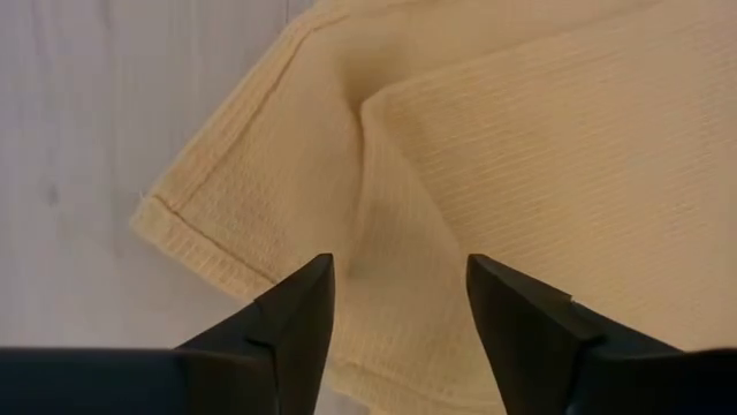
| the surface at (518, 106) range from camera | 0.149 m. |
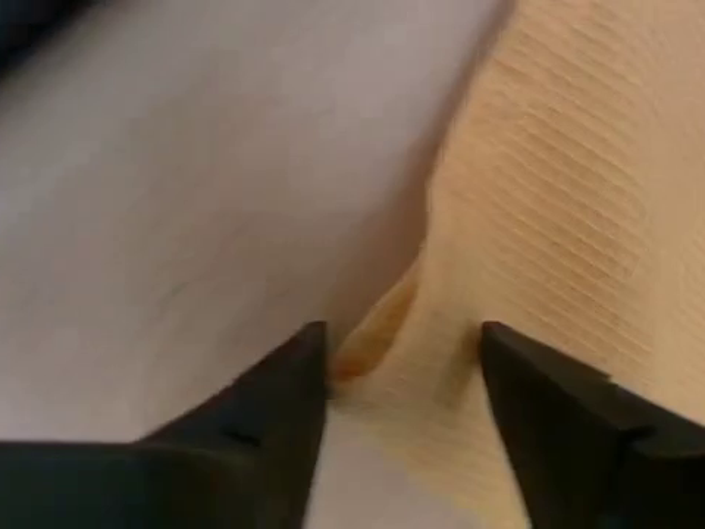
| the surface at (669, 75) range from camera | 0.122 m. |
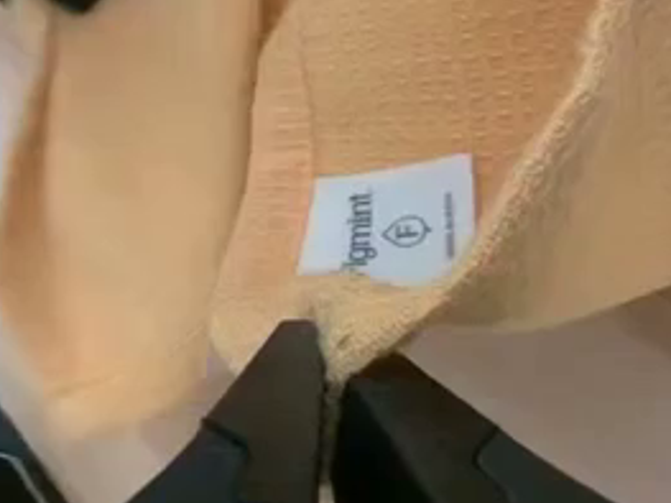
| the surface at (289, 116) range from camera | 0.170 m. |
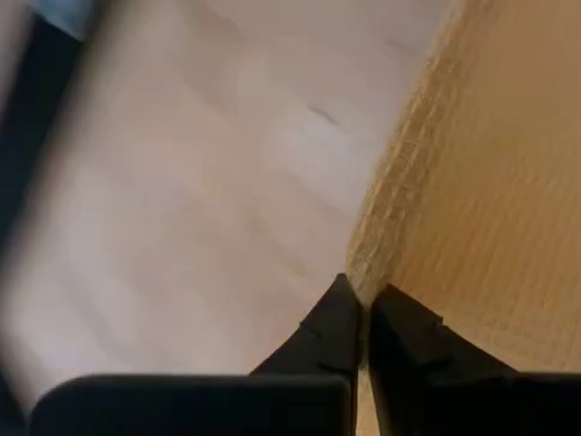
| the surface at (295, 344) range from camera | 0.063 m. |
